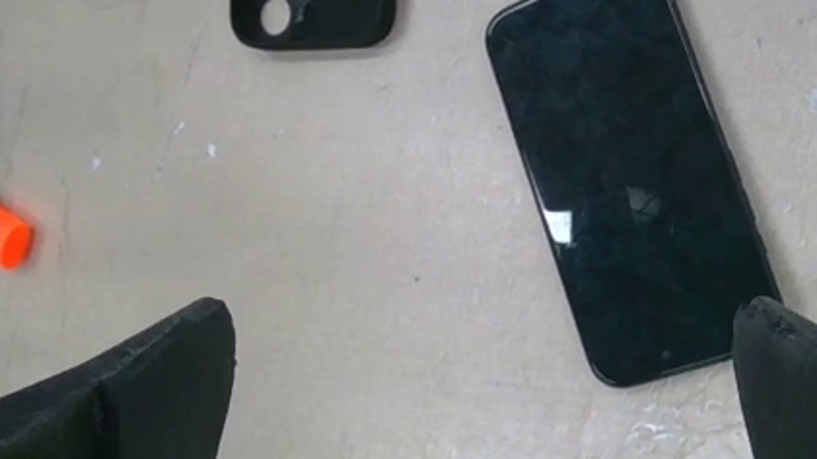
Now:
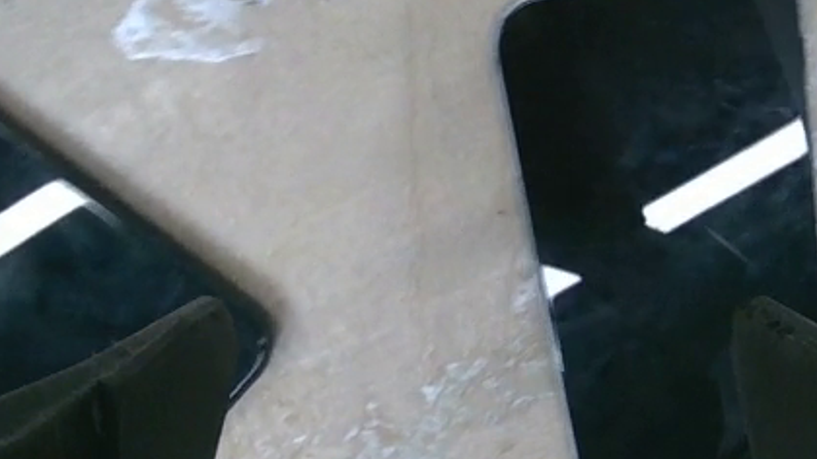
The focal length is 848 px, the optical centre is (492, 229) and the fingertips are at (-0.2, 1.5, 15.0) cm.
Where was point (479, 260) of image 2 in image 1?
out of view
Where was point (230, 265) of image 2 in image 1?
[781, 270]
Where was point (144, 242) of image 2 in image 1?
[743, 222]
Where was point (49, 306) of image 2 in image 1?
[659, 227]
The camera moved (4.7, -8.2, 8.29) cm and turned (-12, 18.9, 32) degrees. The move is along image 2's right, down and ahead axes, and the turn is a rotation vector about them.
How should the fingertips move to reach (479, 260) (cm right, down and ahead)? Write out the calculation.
Match in image 1: out of view, so can't triangulate
Depth by eye ≈ 21.6 cm
Right of the camera = (x - centre x) * depth / focal length = (479 - 492) * 21.6 / 848 = -0.3 cm
Down from the camera = (y - centre y) * depth / focal length = (260 - 229) * 21.6 / 848 = 0.8 cm
From the fingertips = (right, down, depth) - fingertips = (-0.3, 0.8, 21.6) - (-0.2, 1.5, 15.0) = (-0.1, -0.7, 6.6) cm
Is that point where the fingertips would close? no
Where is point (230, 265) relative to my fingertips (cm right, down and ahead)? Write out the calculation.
Match in image 1: (781, 270)
Lens distortion: small
With the camera's turn undone = (781, 270) rotated by (12, -18.9, -32) degrees = (437, 20)
Shift in y = 20 - 265 = -245 px
Pixels from centre = 20 - 229 = -209 px
Depth = (focal length * move down - pixels from centre * move ahead) / shift = (848 * (-8.2) - (-209) * 8.29) / (-245) = (-6953.6 - (-1732.61)) / (-245) = -5220.99 / (-245) = 21.3 cm
Right of the camera = (x - centre x) * depth / focal length = (230 - 492) * 21.3 / 848 = -6.6 cm
Down from the camera = (y - centre y) * depth / focal length = (265 - 229) * 21.3 / 848 = 0.9 cm
From the fingertips = (right, down, depth) - fingertips = (-6.6, 0.9, 21.3) - (-0.2, 1.5, 15.0) = (-6.4, -0.6, 6.3) cm
Is that point where the fingertips would close? no
